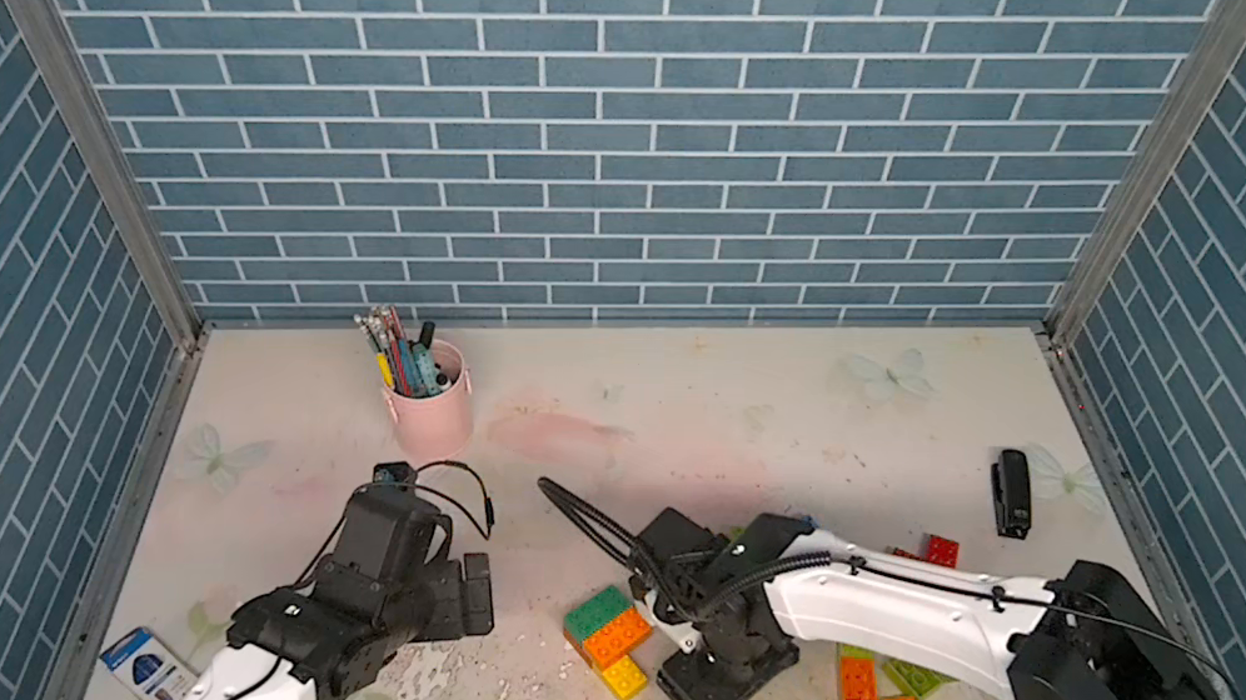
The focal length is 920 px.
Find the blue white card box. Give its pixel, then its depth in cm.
(121, 650), 92.3 cm
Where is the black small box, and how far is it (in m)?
(1006, 481), 1.044 m
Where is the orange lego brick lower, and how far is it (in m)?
(858, 684), 0.908 m
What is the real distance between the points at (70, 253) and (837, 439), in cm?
90.1
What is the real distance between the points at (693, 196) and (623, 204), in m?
0.085
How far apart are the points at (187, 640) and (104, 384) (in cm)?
33.1
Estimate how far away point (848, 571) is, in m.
0.596
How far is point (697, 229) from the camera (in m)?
1.150
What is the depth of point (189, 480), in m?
1.082
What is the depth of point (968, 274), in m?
1.213
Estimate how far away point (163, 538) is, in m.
1.033
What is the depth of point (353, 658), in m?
0.585
